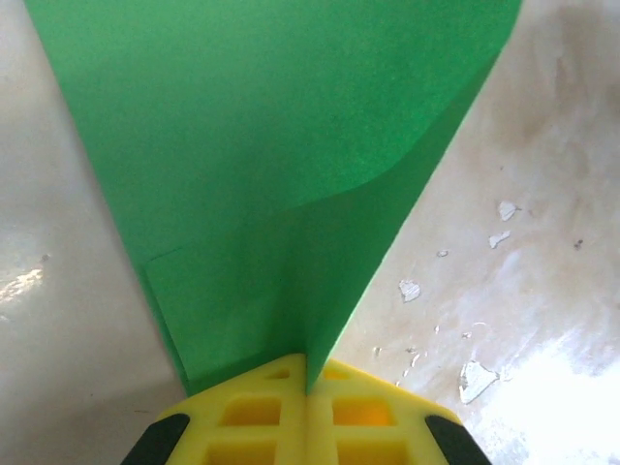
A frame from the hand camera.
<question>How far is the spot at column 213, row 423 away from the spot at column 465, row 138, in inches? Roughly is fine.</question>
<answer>4 in</answer>
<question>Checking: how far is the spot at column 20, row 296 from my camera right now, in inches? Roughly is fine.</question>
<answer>3 in</answer>
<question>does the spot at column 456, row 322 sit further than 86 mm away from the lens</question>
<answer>Yep</answer>
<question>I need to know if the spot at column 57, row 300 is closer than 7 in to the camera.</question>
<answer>Yep</answer>
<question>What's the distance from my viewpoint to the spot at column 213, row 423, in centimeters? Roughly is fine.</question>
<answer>6 cm</answer>
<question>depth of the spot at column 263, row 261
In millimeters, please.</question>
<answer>90 mm</answer>
